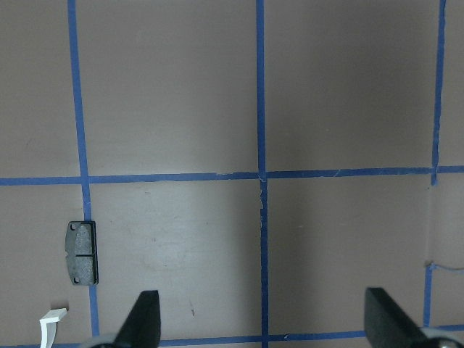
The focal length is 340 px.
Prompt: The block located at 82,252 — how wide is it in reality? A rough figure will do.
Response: About 4 cm.

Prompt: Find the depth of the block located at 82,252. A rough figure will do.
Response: About 46 cm.

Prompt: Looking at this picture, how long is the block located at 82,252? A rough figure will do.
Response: About 9 cm.

